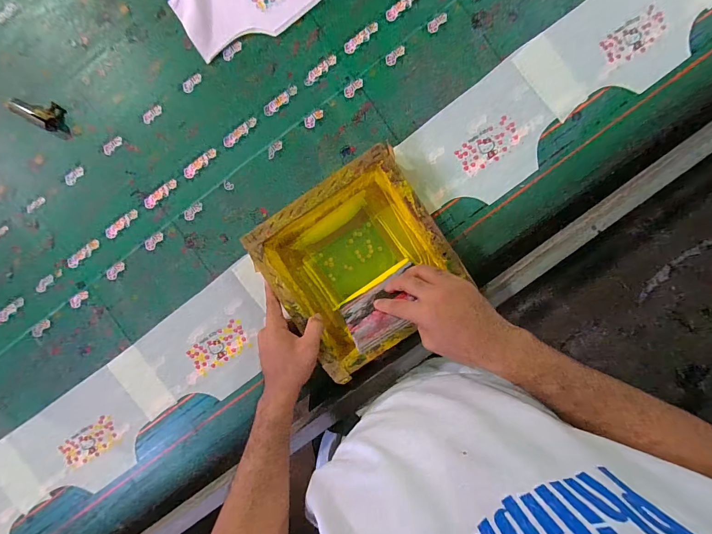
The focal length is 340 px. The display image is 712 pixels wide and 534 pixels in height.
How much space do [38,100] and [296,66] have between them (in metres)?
0.402

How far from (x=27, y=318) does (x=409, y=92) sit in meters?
0.690

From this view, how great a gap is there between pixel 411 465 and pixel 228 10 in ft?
2.114

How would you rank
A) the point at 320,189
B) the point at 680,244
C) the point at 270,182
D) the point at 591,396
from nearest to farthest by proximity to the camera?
the point at 591,396 < the point at 320,189 < the point at 270,182 < the point at 680,244

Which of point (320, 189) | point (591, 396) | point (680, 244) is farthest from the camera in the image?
point (680, 244)

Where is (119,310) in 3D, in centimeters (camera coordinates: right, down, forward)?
(-37.0, 6.8, 53.6)

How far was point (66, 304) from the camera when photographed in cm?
53.6

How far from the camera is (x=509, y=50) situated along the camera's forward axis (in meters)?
0.511

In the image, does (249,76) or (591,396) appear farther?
(249,76)

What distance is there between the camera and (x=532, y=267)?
52.1cm

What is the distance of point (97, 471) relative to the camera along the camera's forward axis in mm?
536

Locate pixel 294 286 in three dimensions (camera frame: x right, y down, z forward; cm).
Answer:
(-9.1, 3.0, 50.3)

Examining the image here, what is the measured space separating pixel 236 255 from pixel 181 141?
0.192m

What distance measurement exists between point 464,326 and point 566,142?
1.123 ft

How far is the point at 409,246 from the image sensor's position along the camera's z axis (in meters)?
0.512

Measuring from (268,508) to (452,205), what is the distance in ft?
1.502

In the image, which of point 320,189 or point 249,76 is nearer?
point 320,189

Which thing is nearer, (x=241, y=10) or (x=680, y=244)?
(x=241, y=10)

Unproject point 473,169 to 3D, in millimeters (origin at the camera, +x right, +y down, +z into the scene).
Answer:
(176, -146, 511)

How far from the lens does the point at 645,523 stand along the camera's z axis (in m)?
0.182

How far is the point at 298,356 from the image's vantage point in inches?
17.60

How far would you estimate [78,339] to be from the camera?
1.753 ft

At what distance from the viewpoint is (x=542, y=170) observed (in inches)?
19.99
